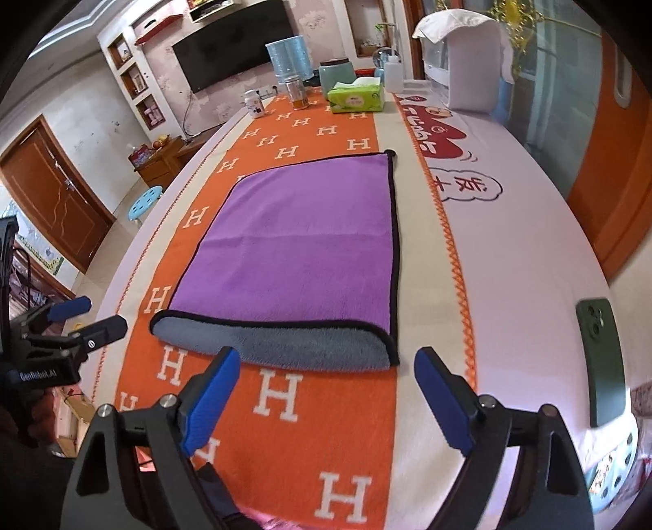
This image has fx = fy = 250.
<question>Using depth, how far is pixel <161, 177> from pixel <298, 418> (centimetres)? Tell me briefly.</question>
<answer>Straight line: 277.1 centimetres.</answer>
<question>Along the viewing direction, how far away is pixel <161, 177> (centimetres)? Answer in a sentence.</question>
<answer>I'd estimate 201.8 centimetres.</answer>
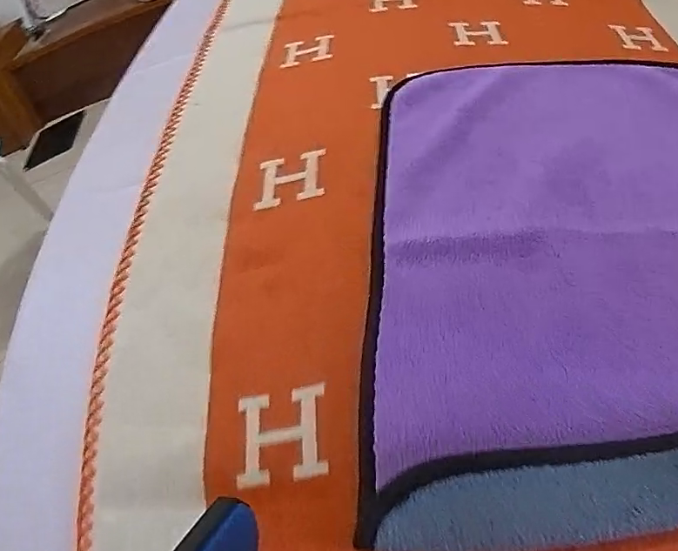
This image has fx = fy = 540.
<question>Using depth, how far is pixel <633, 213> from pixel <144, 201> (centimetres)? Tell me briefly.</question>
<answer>Straight line: 32.9 centimetres.</answer>
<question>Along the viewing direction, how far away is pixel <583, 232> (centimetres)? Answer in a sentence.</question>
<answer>I'd estimate 27.3 centimetres.</answer>
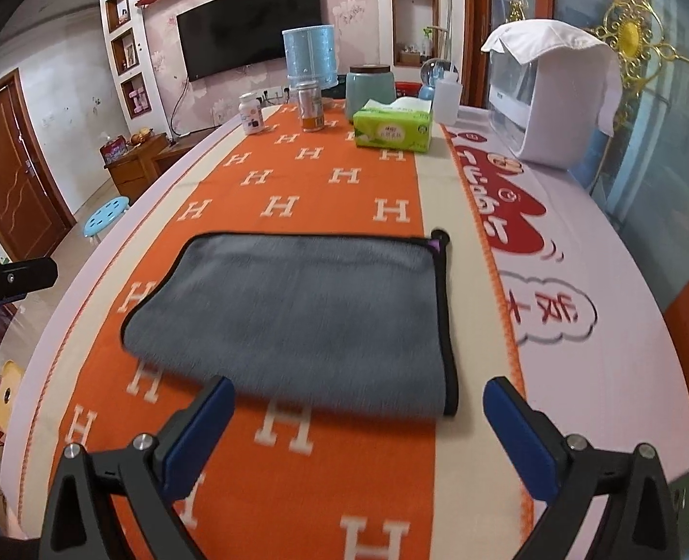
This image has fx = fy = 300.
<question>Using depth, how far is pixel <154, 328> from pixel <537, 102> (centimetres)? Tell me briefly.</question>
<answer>Straight line: 61.6 centimetres.</answer>
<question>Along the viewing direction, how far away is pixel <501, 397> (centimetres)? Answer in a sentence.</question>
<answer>I'd estimate 9.0 centimetres.</answer>
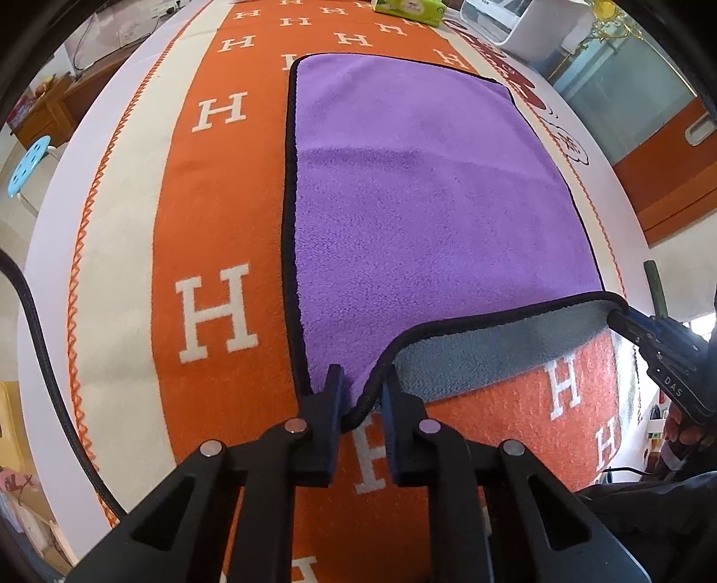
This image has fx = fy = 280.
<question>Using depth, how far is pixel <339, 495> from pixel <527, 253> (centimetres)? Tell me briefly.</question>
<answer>Straight line: 20.7 centimetres.</answer>
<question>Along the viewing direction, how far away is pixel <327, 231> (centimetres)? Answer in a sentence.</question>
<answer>I'd estimate 15.0 centimetres.</answer>
